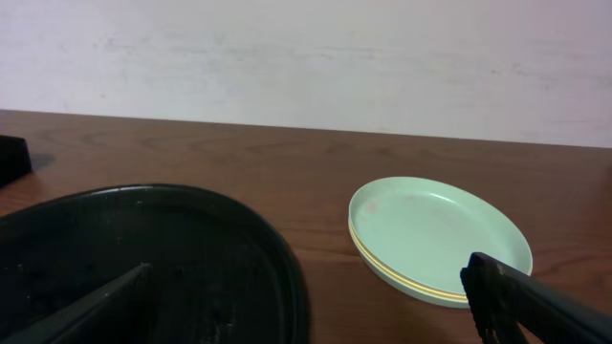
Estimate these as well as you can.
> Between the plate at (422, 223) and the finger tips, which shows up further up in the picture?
The plate at (422, 223).
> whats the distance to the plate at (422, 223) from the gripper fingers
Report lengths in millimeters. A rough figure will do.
305 millimeters.
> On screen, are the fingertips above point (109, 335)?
Yes.
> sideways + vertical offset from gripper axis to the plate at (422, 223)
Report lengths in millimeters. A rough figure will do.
Right: 139 millimeters, down: 136 millimeters.
